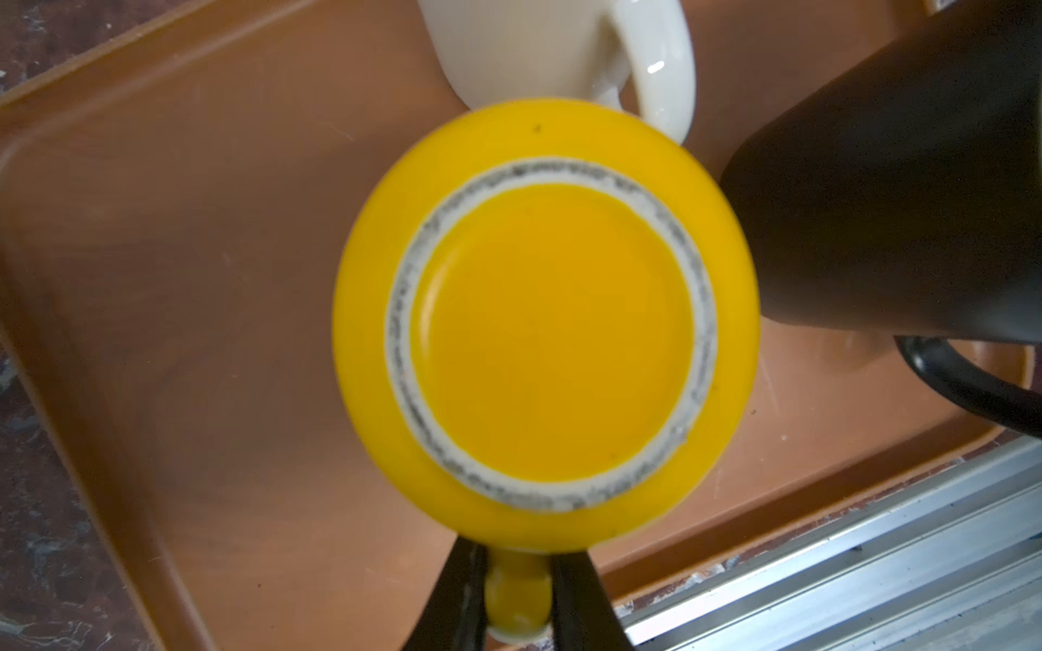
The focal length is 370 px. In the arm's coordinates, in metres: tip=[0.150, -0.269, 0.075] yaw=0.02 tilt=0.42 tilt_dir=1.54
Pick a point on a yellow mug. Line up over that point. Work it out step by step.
Yellow mug: pixel (550, 332)
Spot straight below the gripper: (516, 535)
Error right in the picture ≈ 0.006 m
Error up in the picture ≈ 0.051 m
Picture right, in the arm's axes = (cos(yaw), sin(yaw)) = (cos(0.02), sin(0.02)) = (1.000, 0.020)
Picture up, in the arm's axes = (-sin(yaw), cos(yaw)) = (-0.020, 1.000)
Move = error right × picture right + error up × picture up = 0.006 × (1.000, 0.020) + 0.051 × (-0.020, 1.000) = (0.005, 0.051) m
Goal = tip + move = (0.150, -0.269) + (0.005, 0.051) = (0.155, -0.218) m
Length of the move = √(0.005² + 0.051²) = 0.051 m
Lined up before the move (within 0.02 m)? 0.051 ≥ 0.02, so no
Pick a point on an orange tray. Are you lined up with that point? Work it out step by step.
Orange tray: pixel (197, 254)
Spot straight below the gripper: (516, 535)
Error right in the picture ≈ -0.132 m
Error up in the picture ≈ 0.077 m
Picture right, in the arm's axes = (cos(yaw), sin(yaw)) = (cos(0.02), sin(0.02)) = (1.000, 0.020)
Picture up, in the arm's axes = (-sin(yaw), cos(yaw)) = (-0.020, 1.000)
Move = error right × picture right + error up × picture up = -0.132 × (1.000, 0.020) + 0.077 × (-0.020, 1.000) = (-0.134, 0.074) m
Goal = tip + move = (0.150, -0.269) + (-0.134, 0.074) = (0.016, -0.195) m
Length of the move = √((-0.134)² + 0.074²) = 0.153 m
Lined up (within 0.02 m)? 0.153 ≥ 0.02, so no
